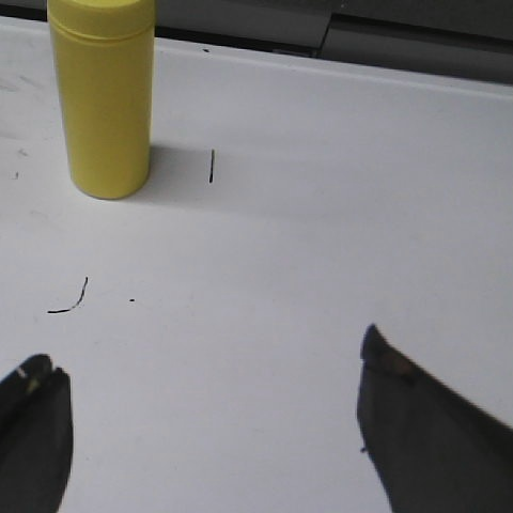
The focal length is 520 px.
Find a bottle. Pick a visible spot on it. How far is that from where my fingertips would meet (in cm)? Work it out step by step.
Where the fingertips would meet: pixel (214, 388), depth ≈ 11.7 cm
Bottle: pixel (103, 37), depth ≈ 29.4 cm
Forward = object depth - fingertip depth = 29.4 - 11.7 = 17.7 cm
Right of the fingertips ≈ -5.7 cm
Down from the fingertips ≈ -14.6 cm
Distance = √(forward² + right² + down²) = √(17.7² + (-5.7)² + (-14.6)²) = 23.6 cm
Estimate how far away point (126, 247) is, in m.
0.392
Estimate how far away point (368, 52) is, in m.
0.548
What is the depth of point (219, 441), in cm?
32.0
